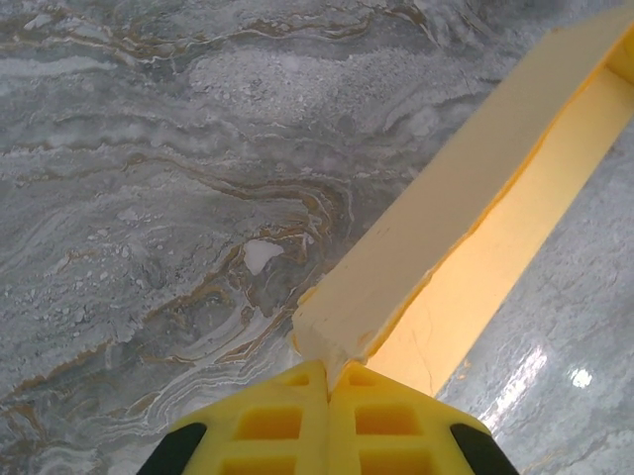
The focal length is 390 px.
<question>From the camera's point of view, is the spot at (238, 277) more than 10 centimetres away?</question>
<answer>Yep.</answer>
<question>What is the depth value of the spot at (386, 288)? A rough figure will do.</question>
<answer>Around 10 centimetres.</answer>
<question>Please report the distance between the lens and the spot at (533, 457). A rough figure will do.</question>
<answer>Around 20 centimetres.</answer>
<question>Does the gap between the lens and the spot at (481, 363) exceed 10 centimetres?</question>
<answer>Yep.</answer>
<question>How far is the spot at (63, 251) from me, looking through this camera? A rough figure will do.</question>
<answer>Around 21 centimetres.</answer>
<question>For the spot at (459, 418) and the spot at (236, 353), whose distance to the camera is larger?</question>
<answer>The spot at (236, 353).</answer>
